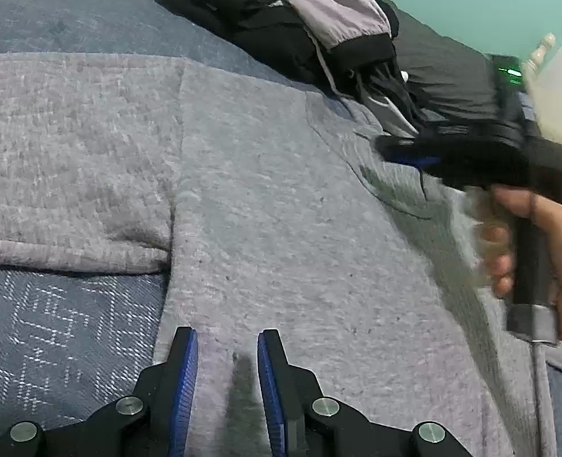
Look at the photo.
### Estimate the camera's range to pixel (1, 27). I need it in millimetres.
199 millimetres.

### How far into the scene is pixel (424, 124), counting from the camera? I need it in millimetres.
536 millimetres.

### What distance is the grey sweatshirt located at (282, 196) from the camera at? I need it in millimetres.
224 millimetres.

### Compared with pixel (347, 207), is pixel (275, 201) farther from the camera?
No.

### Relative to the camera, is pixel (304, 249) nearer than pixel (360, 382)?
No.

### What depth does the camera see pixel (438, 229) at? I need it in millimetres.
349 millimetres.

